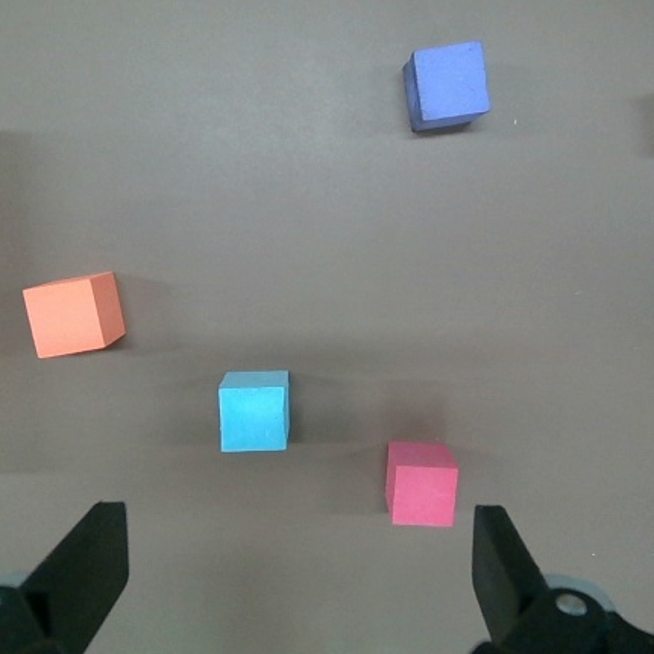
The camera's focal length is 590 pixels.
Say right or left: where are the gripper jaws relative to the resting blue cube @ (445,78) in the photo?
Left.
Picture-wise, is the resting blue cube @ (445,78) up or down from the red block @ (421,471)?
Up.
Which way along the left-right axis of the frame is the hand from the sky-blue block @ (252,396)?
Right.
